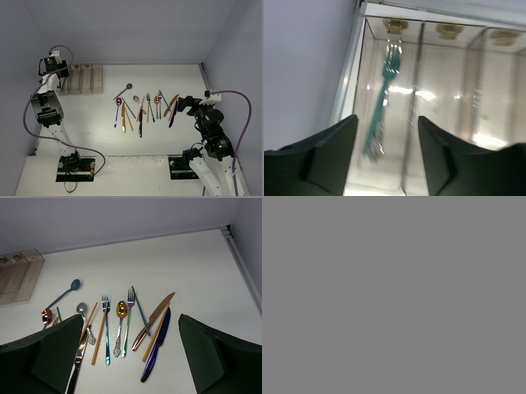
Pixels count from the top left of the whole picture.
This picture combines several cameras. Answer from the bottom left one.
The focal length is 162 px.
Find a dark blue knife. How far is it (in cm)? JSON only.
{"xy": [163, 330], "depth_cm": 43.6}
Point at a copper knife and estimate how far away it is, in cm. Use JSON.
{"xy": [157, 316], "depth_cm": 46.3}
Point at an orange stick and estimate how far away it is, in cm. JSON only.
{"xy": [155, 333], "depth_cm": 43.6}
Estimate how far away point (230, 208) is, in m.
0.577
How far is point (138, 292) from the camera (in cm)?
52.5
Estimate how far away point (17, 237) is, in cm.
71.5
